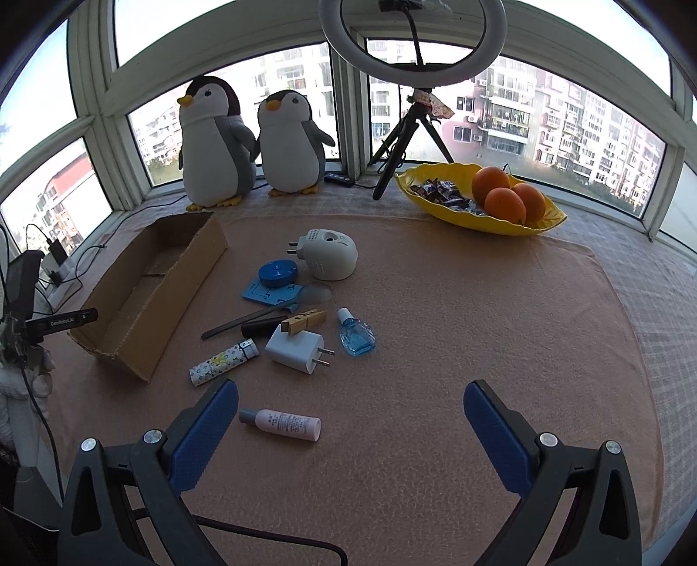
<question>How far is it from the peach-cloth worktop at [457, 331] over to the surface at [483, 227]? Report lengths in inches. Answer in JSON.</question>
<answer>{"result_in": 6.7}</answer>
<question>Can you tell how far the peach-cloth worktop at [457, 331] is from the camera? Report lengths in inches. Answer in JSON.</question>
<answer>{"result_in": 10.5}</answer>
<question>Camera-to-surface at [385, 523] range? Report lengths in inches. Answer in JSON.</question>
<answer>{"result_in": 6.0}</answer>
